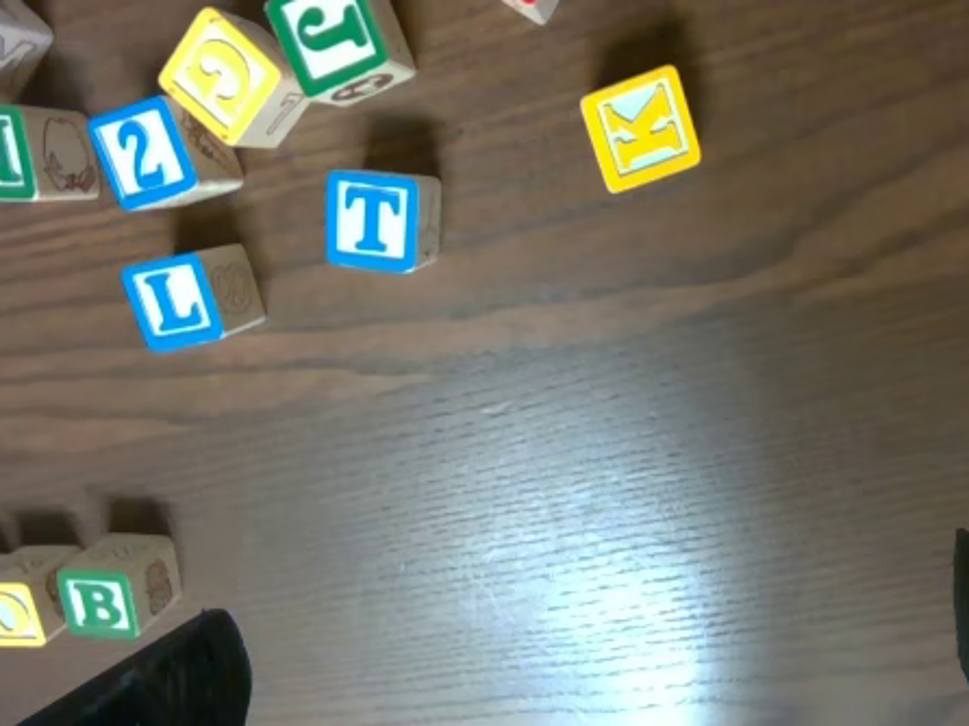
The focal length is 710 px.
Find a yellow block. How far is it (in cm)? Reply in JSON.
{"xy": [220, 77], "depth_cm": 22.0}
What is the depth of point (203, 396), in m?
0.29
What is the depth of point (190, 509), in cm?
30.1
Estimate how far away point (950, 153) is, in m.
0.24
